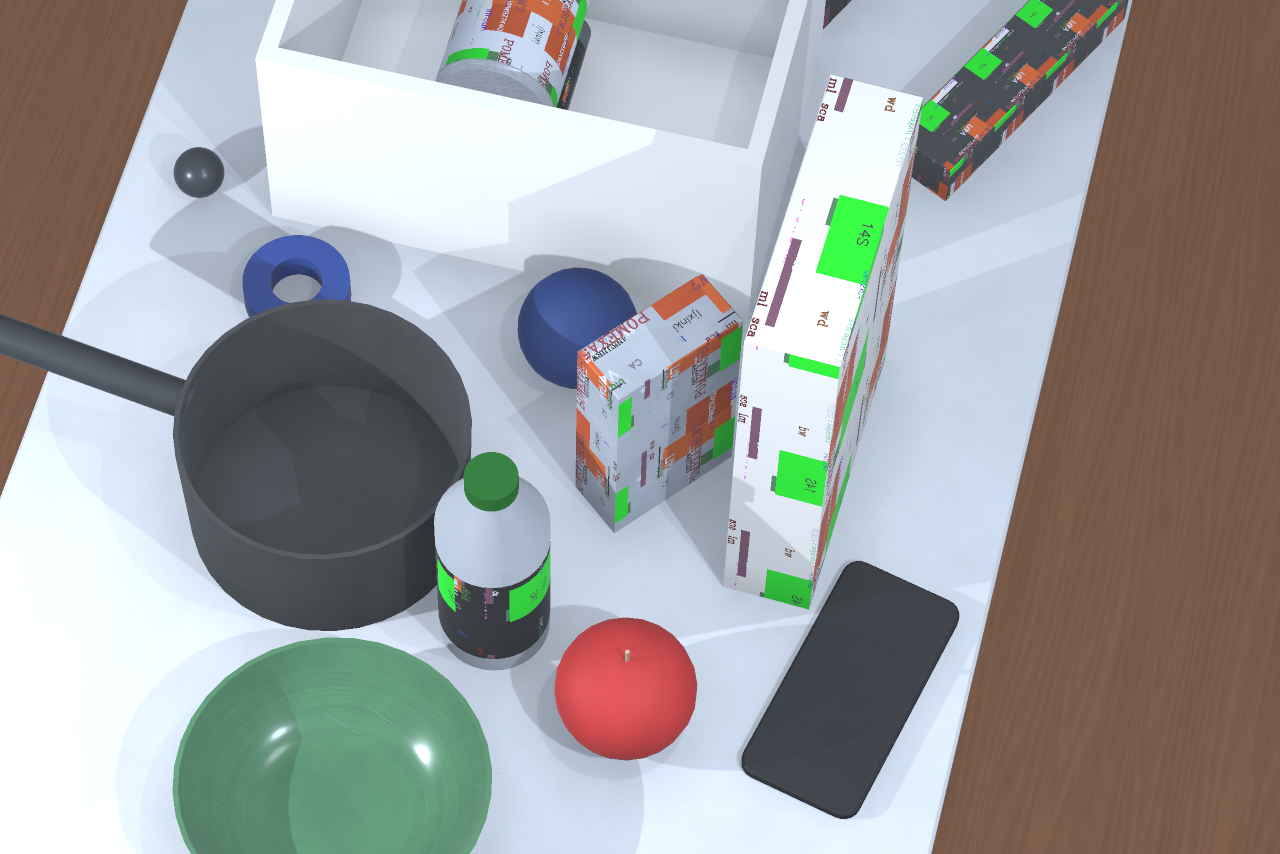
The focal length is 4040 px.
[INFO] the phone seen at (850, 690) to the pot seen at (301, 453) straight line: 0.36 m
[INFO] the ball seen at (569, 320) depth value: 2.37 m
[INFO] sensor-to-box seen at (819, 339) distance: 2.12 m
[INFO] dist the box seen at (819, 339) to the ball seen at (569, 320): 0.29 m
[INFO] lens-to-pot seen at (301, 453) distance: 2.40 m
